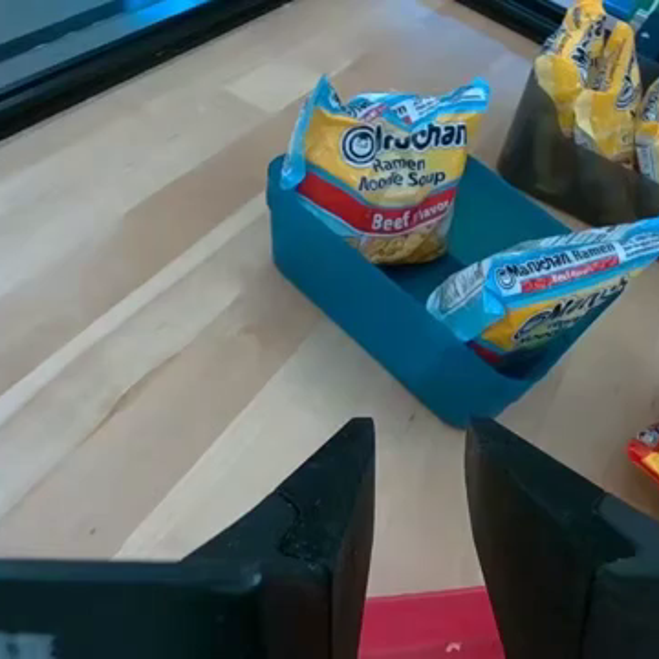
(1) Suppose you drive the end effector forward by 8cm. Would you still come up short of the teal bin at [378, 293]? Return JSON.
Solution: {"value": true}
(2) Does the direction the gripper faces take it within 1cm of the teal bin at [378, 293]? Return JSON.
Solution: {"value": false}
